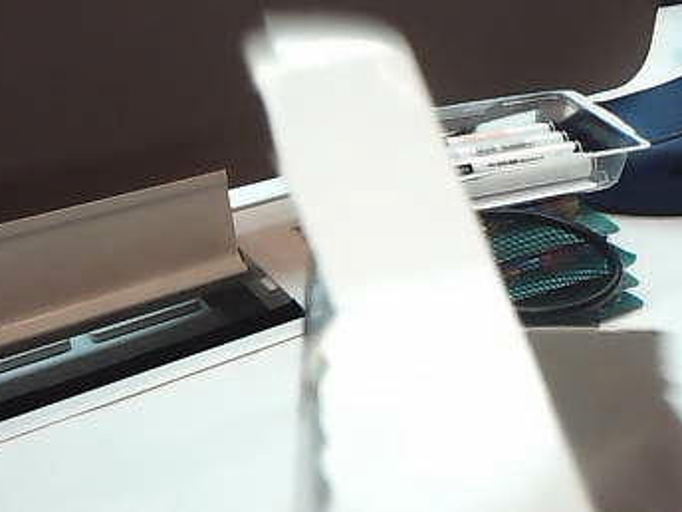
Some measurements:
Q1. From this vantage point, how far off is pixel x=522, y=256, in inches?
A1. Maybe 19.8 inches.

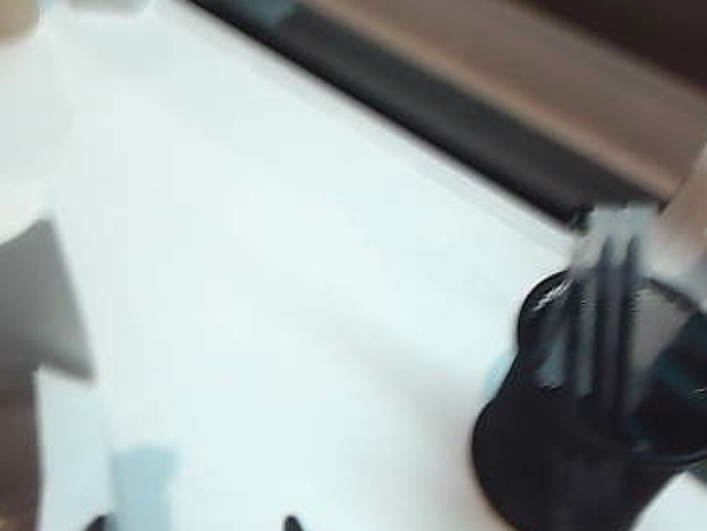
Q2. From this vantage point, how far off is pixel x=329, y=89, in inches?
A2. Maybe 22.7 inches.

